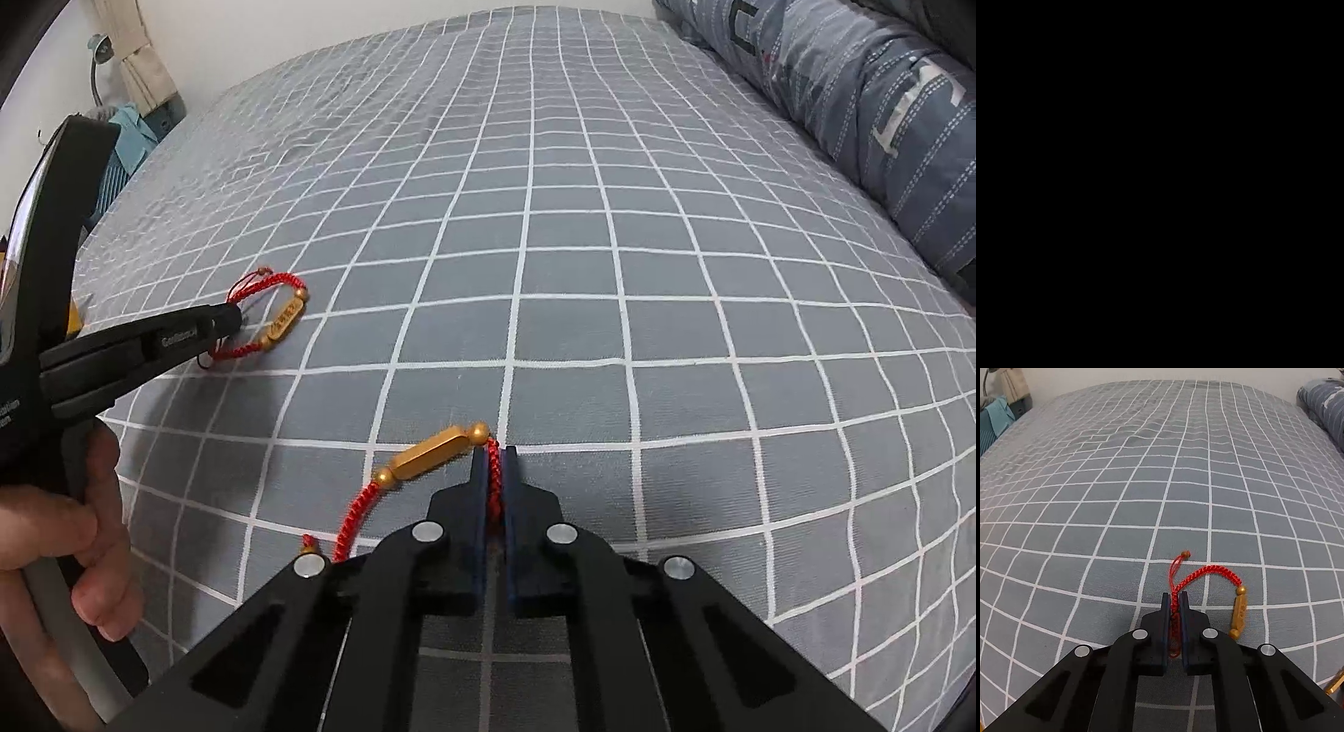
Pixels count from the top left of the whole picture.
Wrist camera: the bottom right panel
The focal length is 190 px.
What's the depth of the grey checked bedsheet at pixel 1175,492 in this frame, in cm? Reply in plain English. From where the picture was taken, the grey checked bedsheet at pixel 1175,492 is about 20.4 cm away.
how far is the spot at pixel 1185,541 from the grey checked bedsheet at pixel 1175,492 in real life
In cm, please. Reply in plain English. The spot at pixel 1185,541 lies at a distance from the grey checked bedsheet at pixel 1175,492 of about 7.1 cm.
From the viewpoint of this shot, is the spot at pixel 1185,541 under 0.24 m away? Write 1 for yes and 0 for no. 1
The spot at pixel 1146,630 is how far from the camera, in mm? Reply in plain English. The range from the camera to the spot at pixel 1146,630 is 71 mm.
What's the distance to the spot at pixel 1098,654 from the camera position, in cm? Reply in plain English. The spot at pixel 1098,654 has a depth from the camera of 6.2 cm.
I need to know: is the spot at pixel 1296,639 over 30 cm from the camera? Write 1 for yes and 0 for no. 0
